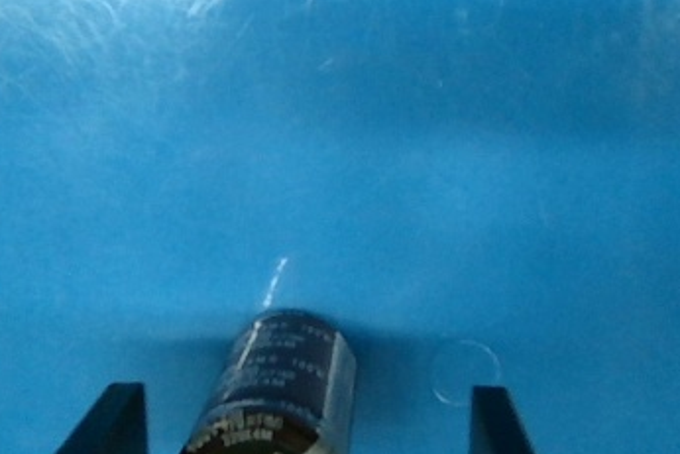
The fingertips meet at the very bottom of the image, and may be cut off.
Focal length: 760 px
In this image, how far are the gripper's fingertips from the blue tray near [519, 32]? Use a full sentence. The blue tray is located 9.9 cm from the end effector's fingertips.
